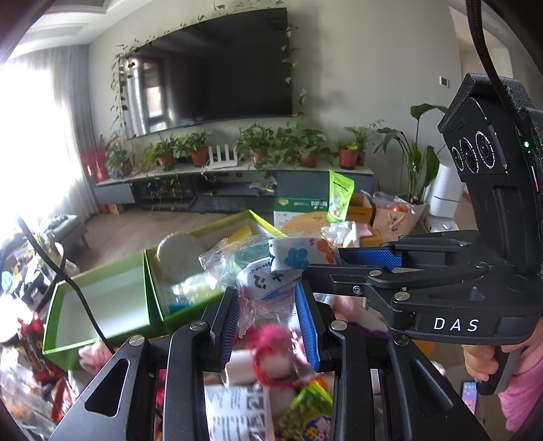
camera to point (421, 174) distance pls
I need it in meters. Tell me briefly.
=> Roughly 1.25 m.
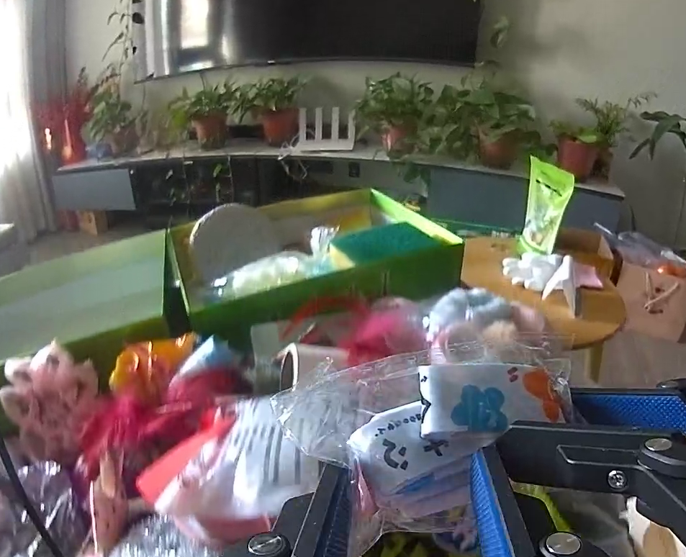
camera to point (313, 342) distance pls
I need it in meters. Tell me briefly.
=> Roughly 0.30 m.
